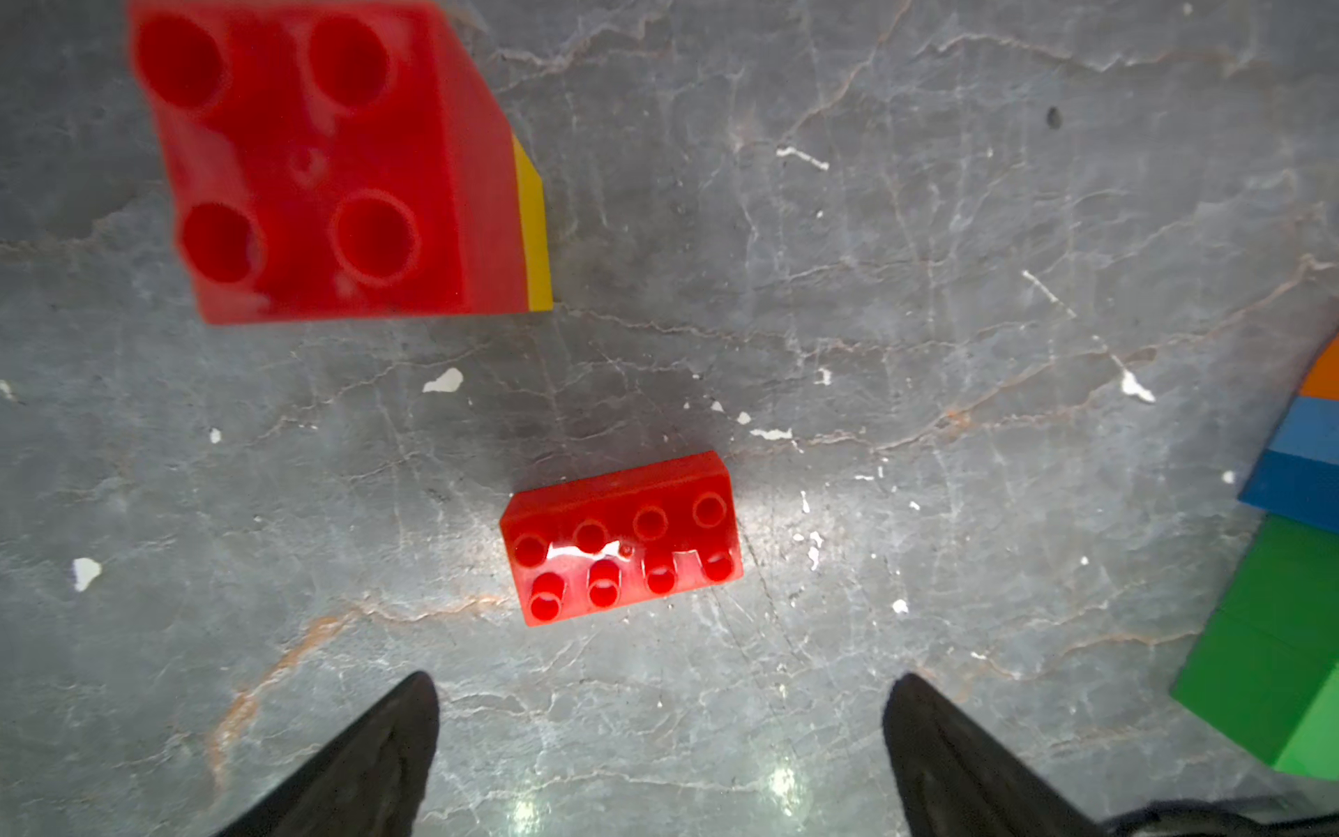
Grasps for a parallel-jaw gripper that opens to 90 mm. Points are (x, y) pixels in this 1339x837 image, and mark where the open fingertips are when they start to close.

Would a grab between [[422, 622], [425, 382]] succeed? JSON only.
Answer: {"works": false, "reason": "misses"}

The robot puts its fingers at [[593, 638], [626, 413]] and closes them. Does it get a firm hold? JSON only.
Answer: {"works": true}

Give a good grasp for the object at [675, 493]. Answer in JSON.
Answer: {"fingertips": [[605, 437], [642, 611]]}

